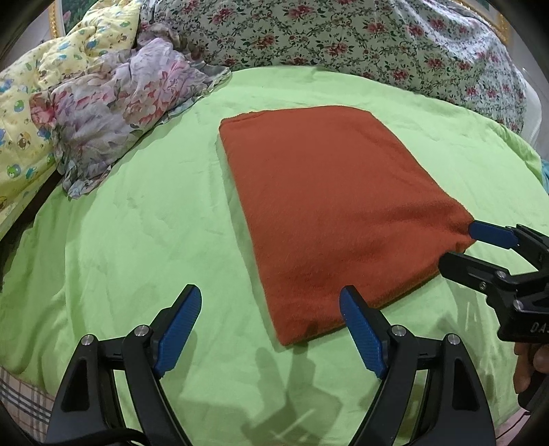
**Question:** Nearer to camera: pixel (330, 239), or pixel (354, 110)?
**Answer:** Pixel (330, 239)

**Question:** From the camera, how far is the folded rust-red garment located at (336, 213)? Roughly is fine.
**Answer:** 188 mm

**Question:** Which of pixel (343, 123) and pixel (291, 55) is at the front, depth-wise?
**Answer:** Pixel (343, 123)

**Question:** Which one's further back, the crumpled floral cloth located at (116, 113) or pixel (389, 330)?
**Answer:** The crumpled floral cloth located at (116, 113)

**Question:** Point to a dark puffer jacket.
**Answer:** I can't answer that: there isn't a dark puffer jacket in the photo.

